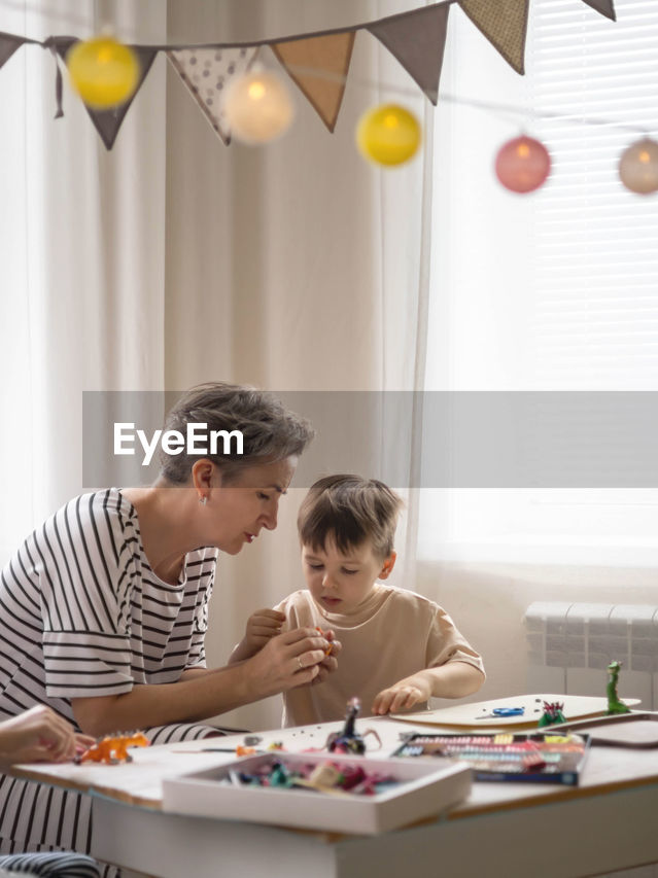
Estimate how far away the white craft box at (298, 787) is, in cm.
122.8
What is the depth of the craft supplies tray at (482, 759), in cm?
148.1
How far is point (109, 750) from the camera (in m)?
1.54
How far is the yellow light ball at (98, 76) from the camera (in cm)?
214.8
